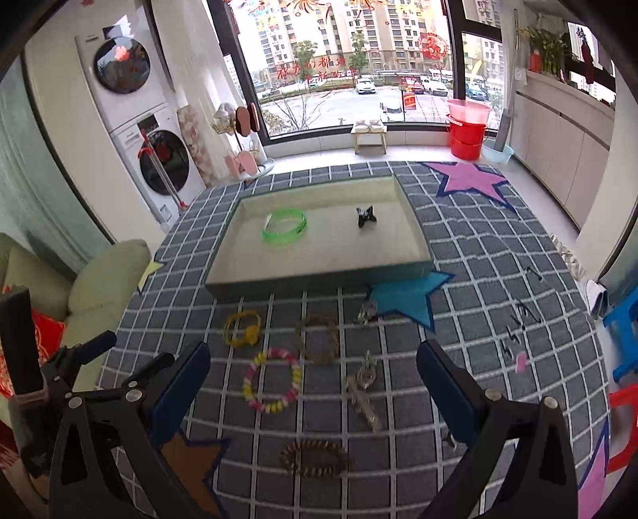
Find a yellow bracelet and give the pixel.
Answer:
[242,327]

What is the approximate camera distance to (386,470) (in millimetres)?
156

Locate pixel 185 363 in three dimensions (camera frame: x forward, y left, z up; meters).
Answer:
(0.083, 0.050, -0.036)

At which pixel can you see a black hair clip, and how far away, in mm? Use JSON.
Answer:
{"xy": [365, 216], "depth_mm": 355}

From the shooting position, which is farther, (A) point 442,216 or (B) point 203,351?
(A) point 442,216

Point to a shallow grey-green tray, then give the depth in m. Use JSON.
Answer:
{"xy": [319, 277], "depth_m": 0.282}

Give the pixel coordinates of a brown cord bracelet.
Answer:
(318,339)

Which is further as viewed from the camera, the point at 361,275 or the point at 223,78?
the point at 223,78

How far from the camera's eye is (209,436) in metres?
0.20

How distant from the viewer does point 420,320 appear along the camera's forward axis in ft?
0.81

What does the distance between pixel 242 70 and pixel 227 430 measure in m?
2.25

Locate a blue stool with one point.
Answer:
(622, 323)

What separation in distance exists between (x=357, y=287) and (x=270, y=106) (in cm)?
210.8

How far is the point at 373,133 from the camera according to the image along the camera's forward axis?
5.343 ft

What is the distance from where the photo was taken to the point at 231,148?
1791mm

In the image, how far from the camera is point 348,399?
0.21 m

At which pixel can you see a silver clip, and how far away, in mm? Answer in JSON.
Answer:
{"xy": [363, 405], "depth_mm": 200}

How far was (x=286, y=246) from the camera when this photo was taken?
0.36 meters

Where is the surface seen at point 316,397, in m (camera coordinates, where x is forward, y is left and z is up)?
(0.218, -0.004, -0.122)

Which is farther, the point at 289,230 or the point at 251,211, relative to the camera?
the point at 251,211

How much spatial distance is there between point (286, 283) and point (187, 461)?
247mm

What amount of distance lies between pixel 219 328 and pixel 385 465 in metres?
0.25

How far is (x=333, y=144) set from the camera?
6.225 ft
